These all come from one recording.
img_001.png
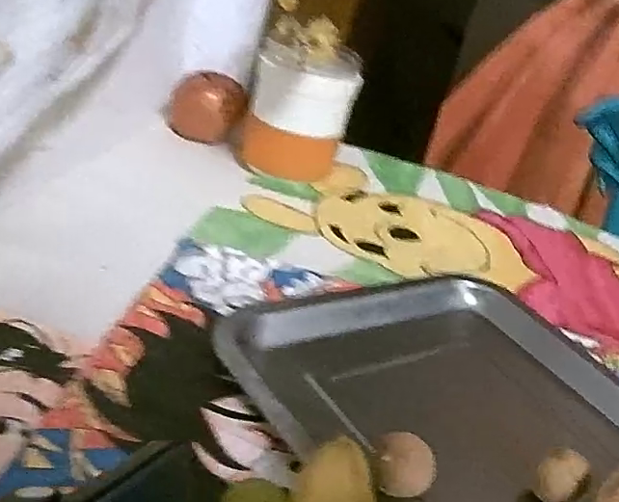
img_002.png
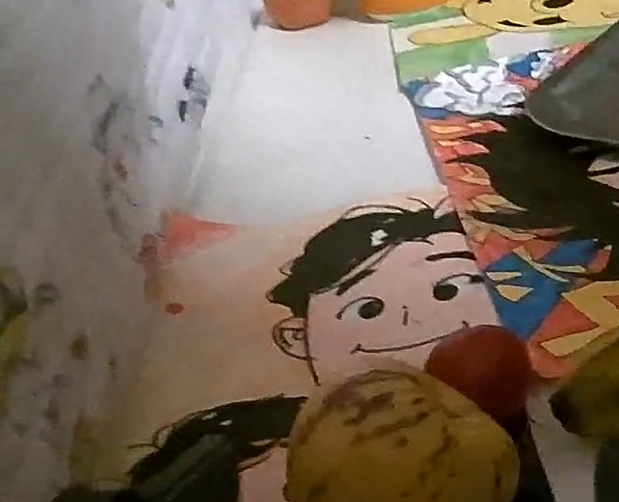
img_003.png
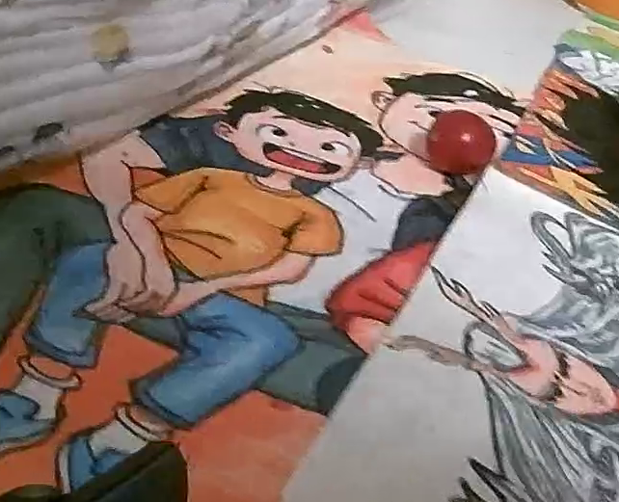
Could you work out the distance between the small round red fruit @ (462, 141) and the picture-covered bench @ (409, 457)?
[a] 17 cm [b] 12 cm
[a] 17 cm

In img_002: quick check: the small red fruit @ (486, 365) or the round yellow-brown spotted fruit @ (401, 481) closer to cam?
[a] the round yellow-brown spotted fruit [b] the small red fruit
[a] the round yellow-brown spotted fruit

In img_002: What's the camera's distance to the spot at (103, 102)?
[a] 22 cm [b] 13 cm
[a] 22 cm

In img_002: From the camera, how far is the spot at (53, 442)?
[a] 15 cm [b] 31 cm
[a] 15 cm

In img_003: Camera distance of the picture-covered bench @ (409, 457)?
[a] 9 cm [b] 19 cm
[b] 19 cm

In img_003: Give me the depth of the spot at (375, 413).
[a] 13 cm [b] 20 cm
[b] 20 cm

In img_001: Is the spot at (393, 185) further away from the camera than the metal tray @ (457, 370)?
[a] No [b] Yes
[b] Yes

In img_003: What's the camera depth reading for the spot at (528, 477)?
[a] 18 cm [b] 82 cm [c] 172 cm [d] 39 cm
[a] 18 cm

